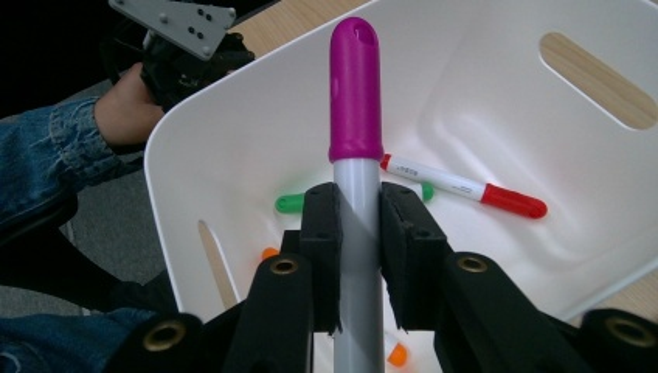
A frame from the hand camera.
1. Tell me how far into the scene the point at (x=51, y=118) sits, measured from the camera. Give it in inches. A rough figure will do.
Approx. 12 in
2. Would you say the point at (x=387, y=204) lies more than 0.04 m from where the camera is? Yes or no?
Yes
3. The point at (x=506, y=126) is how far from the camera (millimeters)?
Approx. 277 mm
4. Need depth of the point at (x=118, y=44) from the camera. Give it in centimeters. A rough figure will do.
Approx. 28 cm
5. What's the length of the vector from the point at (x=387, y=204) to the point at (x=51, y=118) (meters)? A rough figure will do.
Approx. 0.36 m
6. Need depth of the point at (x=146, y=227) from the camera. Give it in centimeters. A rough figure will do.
Approx. 100 cm
